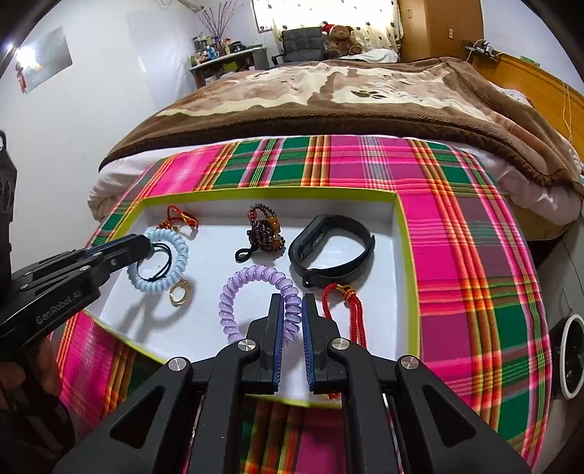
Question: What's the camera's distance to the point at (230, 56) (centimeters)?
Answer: 162.0

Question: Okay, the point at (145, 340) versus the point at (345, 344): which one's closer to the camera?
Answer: point at (345, 344)

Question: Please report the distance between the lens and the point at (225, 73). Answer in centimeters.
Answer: 180.6

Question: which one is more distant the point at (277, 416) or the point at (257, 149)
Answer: point at (257, 149)

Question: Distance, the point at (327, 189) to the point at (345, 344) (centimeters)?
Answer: 12.9

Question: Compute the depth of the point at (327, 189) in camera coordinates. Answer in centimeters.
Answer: 17.5

